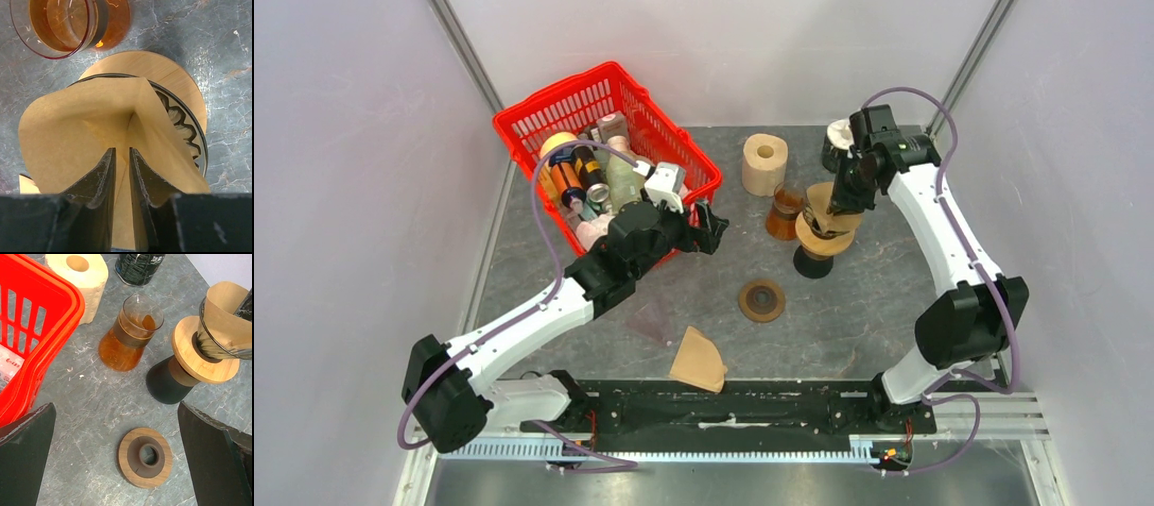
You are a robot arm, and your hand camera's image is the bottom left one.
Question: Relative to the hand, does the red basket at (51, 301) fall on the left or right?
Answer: left

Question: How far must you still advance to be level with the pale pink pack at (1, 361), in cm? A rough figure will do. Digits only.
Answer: 10

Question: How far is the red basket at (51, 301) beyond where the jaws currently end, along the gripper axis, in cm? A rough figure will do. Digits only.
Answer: 10

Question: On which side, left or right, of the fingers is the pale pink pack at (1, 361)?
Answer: left

